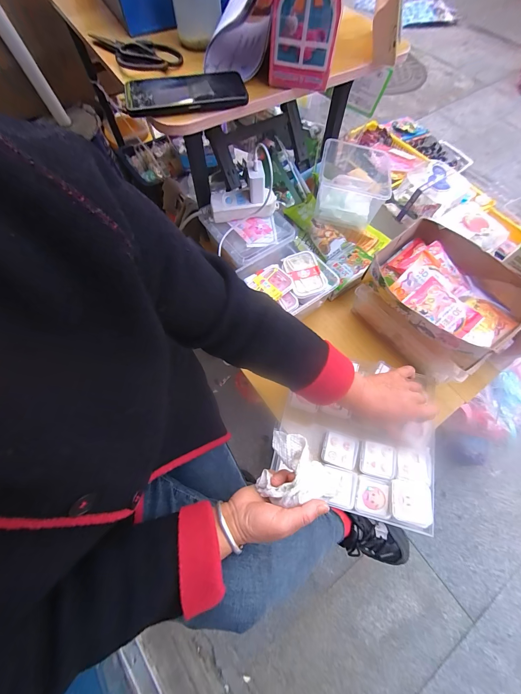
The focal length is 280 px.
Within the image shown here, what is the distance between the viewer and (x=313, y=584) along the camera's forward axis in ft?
2.597

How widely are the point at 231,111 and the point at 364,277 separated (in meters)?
0.334

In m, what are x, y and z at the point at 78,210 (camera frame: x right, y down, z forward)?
(-0.100, -0.075, 0.152)

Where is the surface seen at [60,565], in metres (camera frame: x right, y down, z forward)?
(-0.209, 0.228, 0.288)

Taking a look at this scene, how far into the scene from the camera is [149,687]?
0.660m

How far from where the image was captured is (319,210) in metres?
0.561

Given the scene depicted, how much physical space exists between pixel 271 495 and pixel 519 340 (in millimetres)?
487

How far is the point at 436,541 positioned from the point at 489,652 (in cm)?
26.2

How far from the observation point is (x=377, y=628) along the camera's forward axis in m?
0.753

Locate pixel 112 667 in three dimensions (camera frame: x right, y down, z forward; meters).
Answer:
(-0.345, 0.749, 0.644)

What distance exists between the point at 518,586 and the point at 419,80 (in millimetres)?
2646

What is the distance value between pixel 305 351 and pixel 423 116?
7.177 ft

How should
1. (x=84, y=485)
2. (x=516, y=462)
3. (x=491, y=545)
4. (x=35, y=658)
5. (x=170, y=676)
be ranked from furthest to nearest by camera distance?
(x=516, y=462) > (x=491, y=545) > (x=170, y=676) > (x=35, y=658) > (x=84, y=485)

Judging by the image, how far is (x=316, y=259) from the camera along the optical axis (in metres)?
0.518

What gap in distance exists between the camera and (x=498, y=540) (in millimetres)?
840

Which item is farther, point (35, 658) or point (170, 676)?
point (170, 676)

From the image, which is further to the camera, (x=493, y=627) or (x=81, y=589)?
(x=493, y=627)

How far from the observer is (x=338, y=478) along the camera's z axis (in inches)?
17.10

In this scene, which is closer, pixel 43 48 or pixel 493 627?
pixel 493 627

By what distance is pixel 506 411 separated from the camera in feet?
2.754

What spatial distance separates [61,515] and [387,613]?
0.986 metres

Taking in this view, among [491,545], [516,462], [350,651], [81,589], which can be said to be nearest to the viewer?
[81,589]

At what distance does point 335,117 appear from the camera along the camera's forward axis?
0.519 meters
